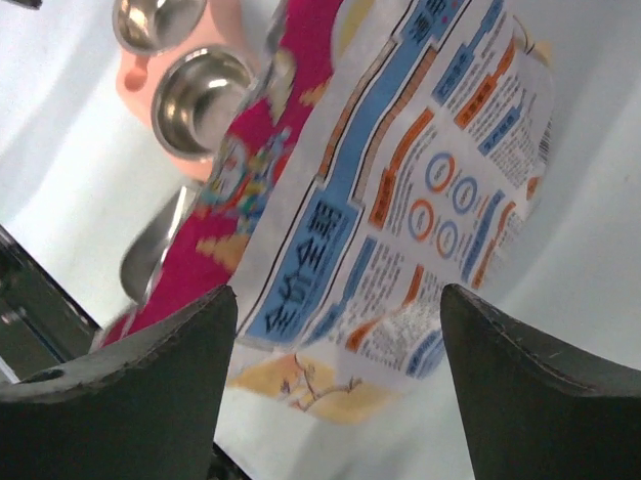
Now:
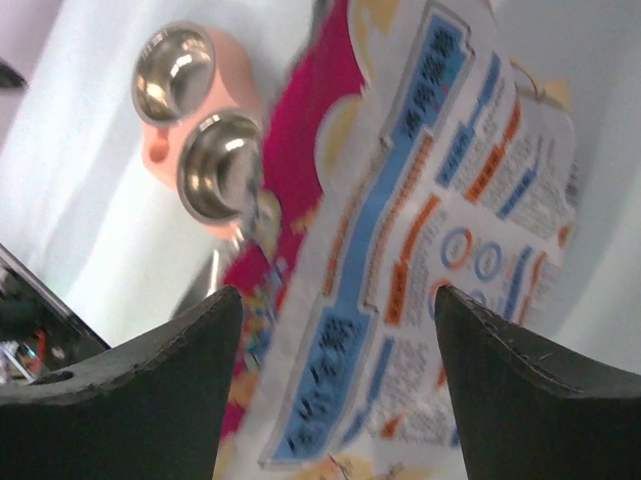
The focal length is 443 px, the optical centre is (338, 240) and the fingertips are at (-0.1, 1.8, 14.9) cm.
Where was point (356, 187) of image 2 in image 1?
[363, 77]
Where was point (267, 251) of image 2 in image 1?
[275, 111]
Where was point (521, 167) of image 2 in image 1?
[508, 103]
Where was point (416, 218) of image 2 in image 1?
[409, 128]
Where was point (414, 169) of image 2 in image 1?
[415, 76]
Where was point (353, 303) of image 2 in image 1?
[345, 194]
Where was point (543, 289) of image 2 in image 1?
[507, 238]
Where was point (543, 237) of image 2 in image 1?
[514, 184]
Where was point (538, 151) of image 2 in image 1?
[523, 95]
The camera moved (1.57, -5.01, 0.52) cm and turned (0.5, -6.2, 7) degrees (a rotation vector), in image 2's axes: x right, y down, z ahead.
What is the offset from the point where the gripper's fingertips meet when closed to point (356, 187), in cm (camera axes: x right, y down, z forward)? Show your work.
Same point in image 1: (363, 77)
Lens distortion: small
Corrected for the turn = (363, 77) rotated by (-0.5, 6.2, -7) degrees = (391, 75)
Parallax in y = 75 - 187 = -112 px
Pixels from centre = 75 - 240 = -165 px
Depth = (focal length * move down - pixels from centre * move ahead) / parallax = (443 * (-5.01) - (-165) * 0.52) / (-112) = (-2219.43 - (-85.8)) / (-112) = -2133.63 / (-112) = 19.1 cm
Right of the camera = (x - centre x) * depth / focal length = (356 - 338) * 19.1 / 443 = 0.8 cm
Down from the camera = (y - centre y) * depth / focal length = (187 - 240) * 19.1 / 443 = -2.3 cm
Offset = (right, down, depth) - fingertips = (0.8, -2.3, 19.1) - (-0.1, 1.8, 14.9) = (0.9, -4.1, 4.2) cm
Would closing now pinch that exact spot? no
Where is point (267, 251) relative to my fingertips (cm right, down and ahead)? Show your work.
Same point in image 1: (275, 111)
Lens distortion: small
Corrected for the turn = (275, 111) rotated by (-0.5, 6.2, -7) degrees = (309, 122)
Parallax in y = 122 - 251 = -129 px
Pixels from centre = 122 - 240 = -118 px
Depth = (focal length * move down - pixels from centre * move ahead) / parallax = (443 * (-5.01) - (-118) * 0.52) / (-129) = (-2219.43 - (-61.36)) / (-129) = -2158.07 / (-129) = 16.7 cm
Right of the camera = (x - centre x) * depth / focal length = (267 - 338) * 16.7 / 443 = -2.7 cm
Down from the camera = (y - centre y) * depth / focal length = (251 - 240) * 16.7 / 443 = 0.4 cm
Offset = (right, down, depth) - fingertips = (-2.7, 0.4, 16.7) - (-0.1, 1.8, 14.9) = (-2.6, -1.4, 1.8) cm
Would closing now pinch that exact spot? no
